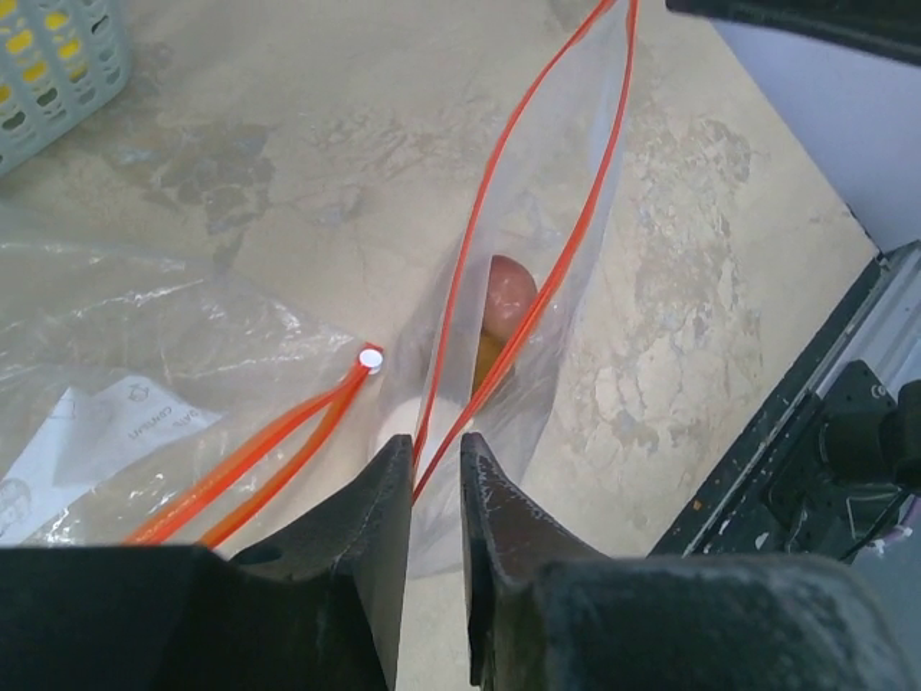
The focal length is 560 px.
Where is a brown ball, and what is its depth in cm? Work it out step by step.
Pixel: (513, 288)
Endpoints: (504, 342), (516, 262)
Apparent size = sqrt((516 - 504)**2 + (342 - 262)**2) = 81 px
Real size ~ 5.8 cm
Distance = focal length * real size / apparent size = 560 * 5.8 / 81 = 40.1 cm
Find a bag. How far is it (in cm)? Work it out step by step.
Pixel: (541, 169)
Endpoints: (446, 264), (578, 304)
Apparent size = sqrt((578 - 446)**2 + (304 - 264)**2) = 138 px
Real size ~ 11.7 cm
Distance = focal length * real size / apparent size = 560 * 11.7 / 138 = 47.5 cm
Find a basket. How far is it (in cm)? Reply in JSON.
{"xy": [65, 53], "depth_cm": 29.7}
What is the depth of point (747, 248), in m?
0.553
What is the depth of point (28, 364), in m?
0.323
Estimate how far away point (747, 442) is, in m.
0.503
